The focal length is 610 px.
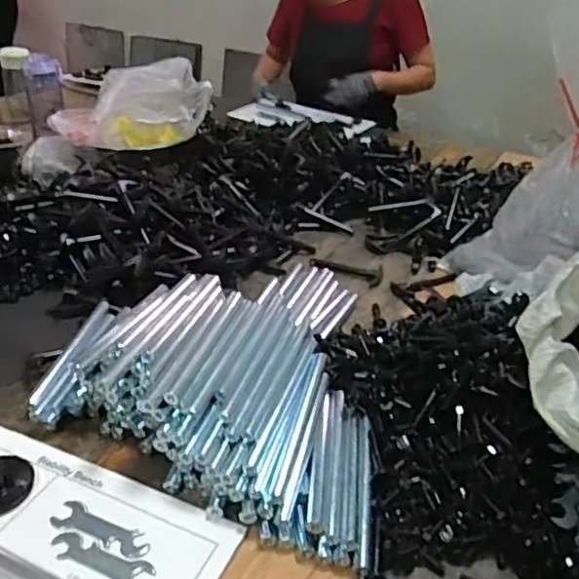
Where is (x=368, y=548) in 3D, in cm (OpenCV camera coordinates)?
(6.8, 22.3, 52.2)

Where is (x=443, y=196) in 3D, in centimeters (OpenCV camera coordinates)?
(30.3, -18.2, 118.9)

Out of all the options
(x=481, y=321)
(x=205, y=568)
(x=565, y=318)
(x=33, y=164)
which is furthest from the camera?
(x=33, y=164)

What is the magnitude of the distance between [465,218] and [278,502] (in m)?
0.747

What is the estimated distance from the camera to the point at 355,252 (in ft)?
3.601

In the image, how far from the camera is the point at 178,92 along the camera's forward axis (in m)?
1.205

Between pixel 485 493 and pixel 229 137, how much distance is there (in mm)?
948

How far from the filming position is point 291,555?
0.532 meters

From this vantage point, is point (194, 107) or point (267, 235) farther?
point (194, 107)

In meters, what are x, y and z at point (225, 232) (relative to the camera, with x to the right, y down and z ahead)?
(-0.108, -0.097, 1.026)

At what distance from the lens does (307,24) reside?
2134mm

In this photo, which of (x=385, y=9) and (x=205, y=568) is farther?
(x=385, y=9)

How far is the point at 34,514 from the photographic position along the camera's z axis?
54.9 cm

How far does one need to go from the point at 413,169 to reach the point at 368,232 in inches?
8.68

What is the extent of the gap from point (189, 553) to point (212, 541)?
0.022 m

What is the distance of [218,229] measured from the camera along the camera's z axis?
102.8 cm

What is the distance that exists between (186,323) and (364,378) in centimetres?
20.3

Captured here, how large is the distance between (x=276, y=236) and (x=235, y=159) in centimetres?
27.0

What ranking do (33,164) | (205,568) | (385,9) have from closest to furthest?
(205,568)
(33,164)
(385,9)

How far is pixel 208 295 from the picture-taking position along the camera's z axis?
722 millimetres

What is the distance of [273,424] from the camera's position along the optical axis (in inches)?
23.17

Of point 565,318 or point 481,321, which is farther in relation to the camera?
point 481,321

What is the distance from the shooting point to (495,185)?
1.225m
